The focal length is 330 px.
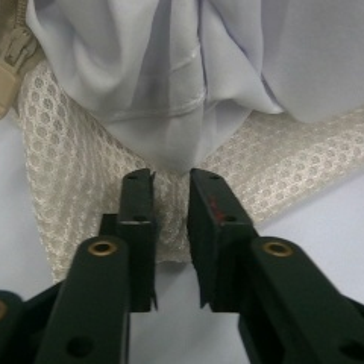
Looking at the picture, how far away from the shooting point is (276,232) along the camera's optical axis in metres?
0.107

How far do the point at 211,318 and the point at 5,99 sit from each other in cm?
9.1

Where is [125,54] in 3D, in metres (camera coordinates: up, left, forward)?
(0.029, 0.013, 0.072)

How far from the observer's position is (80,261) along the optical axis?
6.0 cm

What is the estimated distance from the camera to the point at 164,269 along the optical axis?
10.3 centimetres

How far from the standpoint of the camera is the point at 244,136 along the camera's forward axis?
0.110 m

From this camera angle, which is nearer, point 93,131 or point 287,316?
point 287,316

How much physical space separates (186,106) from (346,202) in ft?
0.232

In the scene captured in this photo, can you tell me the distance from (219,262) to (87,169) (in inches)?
1.75

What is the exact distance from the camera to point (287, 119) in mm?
113

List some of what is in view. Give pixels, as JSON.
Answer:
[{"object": "mesh bag", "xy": [67, 152]}]

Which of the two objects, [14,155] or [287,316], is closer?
[287,316]

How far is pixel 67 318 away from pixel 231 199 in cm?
4.6

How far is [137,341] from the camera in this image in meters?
0.103

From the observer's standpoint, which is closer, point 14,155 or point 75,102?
point 75,102

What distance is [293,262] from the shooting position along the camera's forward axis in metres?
0.063

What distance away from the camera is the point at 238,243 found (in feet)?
0.231

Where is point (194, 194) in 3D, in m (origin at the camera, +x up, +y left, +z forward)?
(-0.003, -0.003, 0.086)
